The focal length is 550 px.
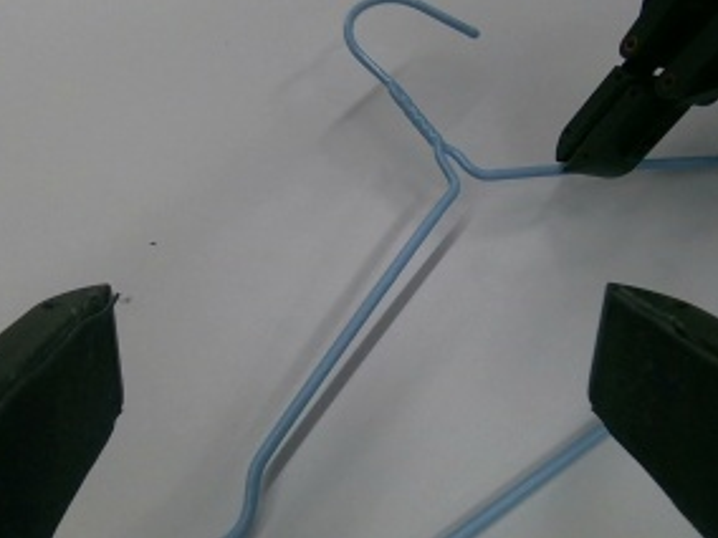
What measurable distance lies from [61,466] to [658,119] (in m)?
0.220

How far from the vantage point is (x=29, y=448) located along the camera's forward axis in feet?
0.207

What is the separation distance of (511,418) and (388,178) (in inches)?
4.59

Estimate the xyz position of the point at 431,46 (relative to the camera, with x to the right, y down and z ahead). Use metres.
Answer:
(0.039, -0.123, 0.311)

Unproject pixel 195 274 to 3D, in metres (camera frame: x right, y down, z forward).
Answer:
(-0.066, 0.002, 0.215)

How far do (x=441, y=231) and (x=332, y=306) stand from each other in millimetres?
60

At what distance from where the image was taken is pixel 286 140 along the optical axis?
262mm

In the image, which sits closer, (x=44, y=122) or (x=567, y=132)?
(x=567, y=132)

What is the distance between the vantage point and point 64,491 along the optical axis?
72mm

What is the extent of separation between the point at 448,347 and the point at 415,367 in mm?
15

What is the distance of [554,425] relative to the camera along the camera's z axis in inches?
7.56

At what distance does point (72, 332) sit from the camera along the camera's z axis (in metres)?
0.074

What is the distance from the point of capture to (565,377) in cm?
20.3

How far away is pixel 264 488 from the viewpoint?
0.171 meters

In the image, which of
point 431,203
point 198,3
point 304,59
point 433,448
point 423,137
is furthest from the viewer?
point 198,3

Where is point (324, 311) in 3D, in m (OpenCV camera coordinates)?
(-0.014, 0.016, 0.210)

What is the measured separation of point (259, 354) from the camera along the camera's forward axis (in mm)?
197

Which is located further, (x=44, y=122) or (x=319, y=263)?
(x=44, y=122)

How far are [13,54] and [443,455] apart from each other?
0.995 feet

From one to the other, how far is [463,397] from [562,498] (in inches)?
1.67

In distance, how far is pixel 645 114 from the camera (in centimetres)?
21.1

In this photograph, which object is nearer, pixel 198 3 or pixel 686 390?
pixel 686 390

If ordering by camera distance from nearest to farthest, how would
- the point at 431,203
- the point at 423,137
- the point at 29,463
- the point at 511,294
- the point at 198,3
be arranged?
the point at 29,463 → the point at 511,294 → the point at 431,203 → the point at 423,137 → the point at 198,3
